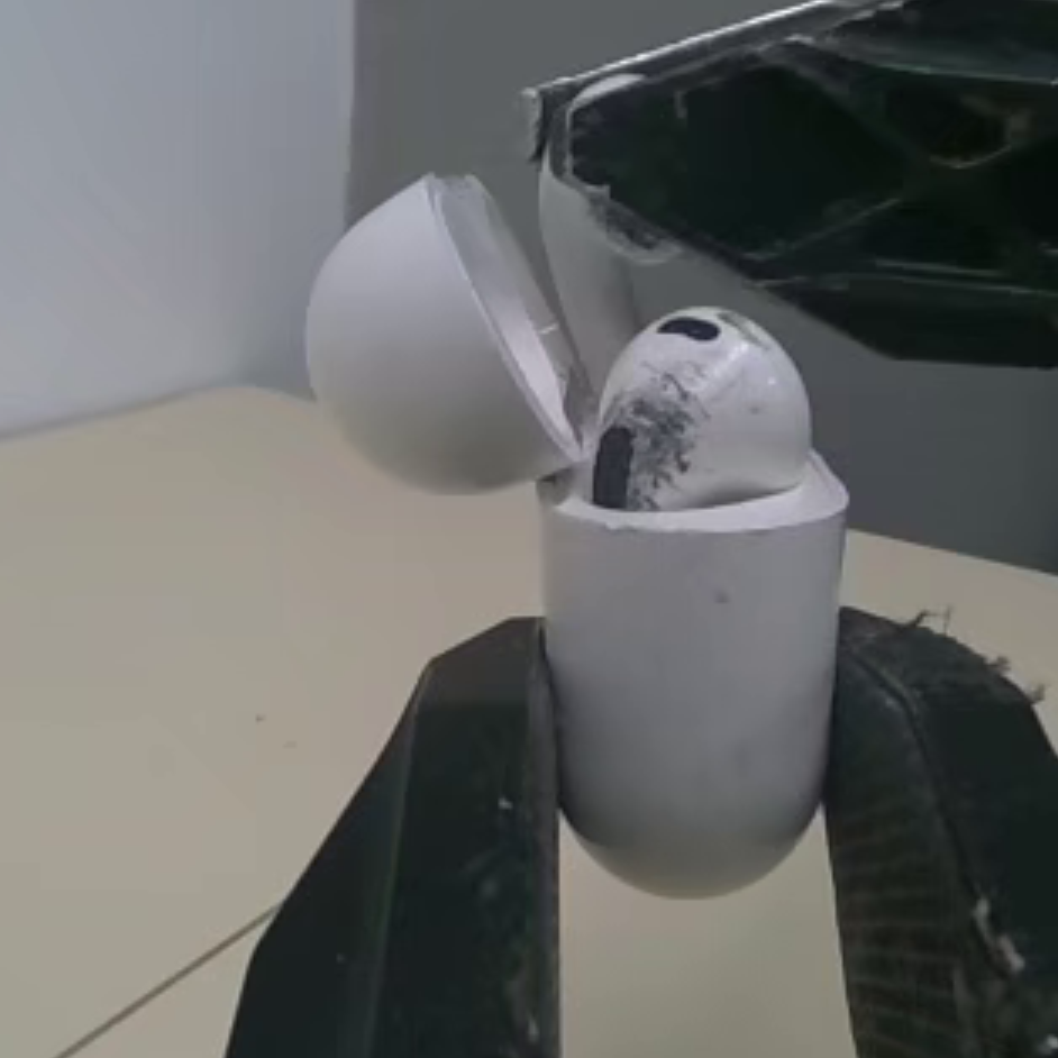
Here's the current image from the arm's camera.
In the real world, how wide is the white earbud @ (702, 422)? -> 0.013 metres
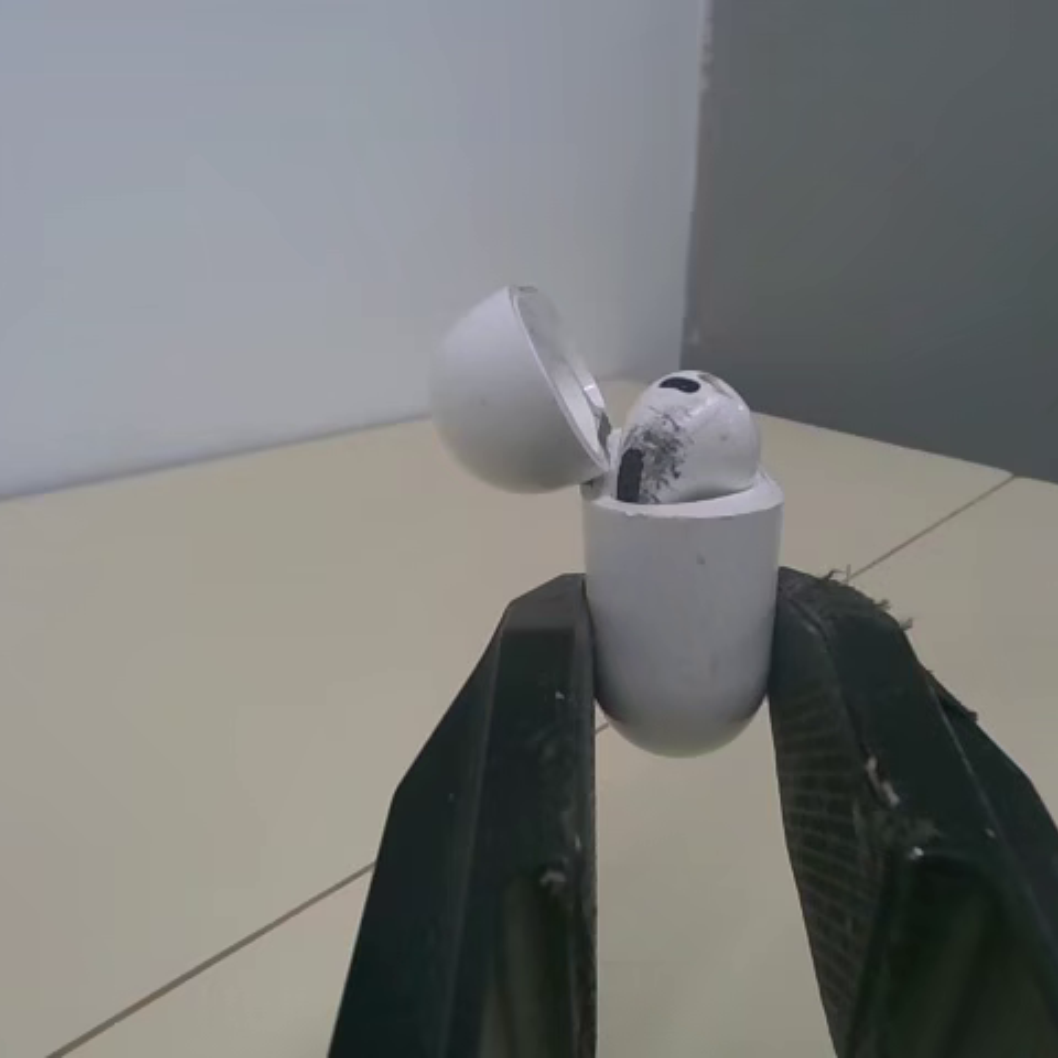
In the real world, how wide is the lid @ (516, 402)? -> 0.016 metres
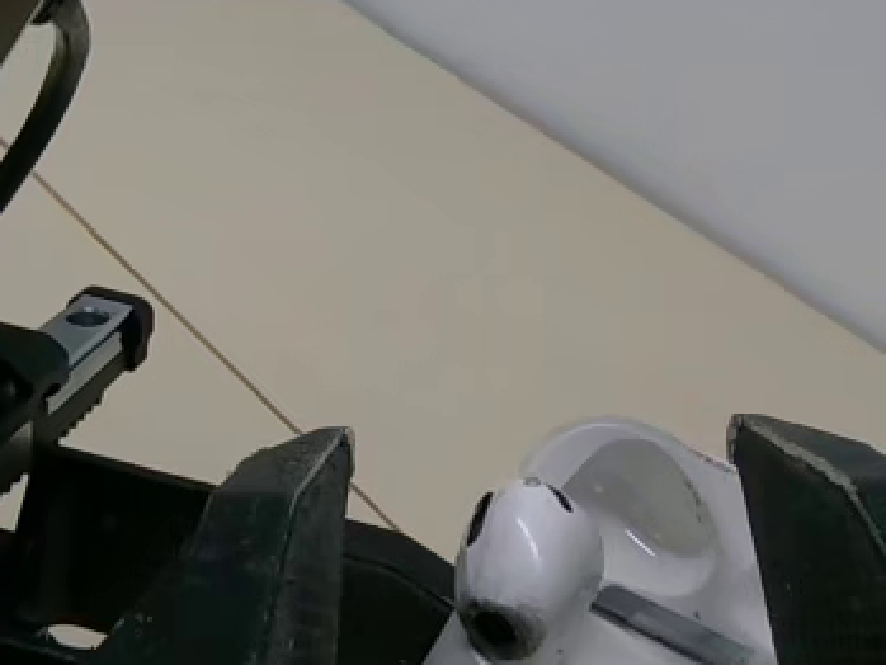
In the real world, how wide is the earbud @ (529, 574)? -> 0.014 metres
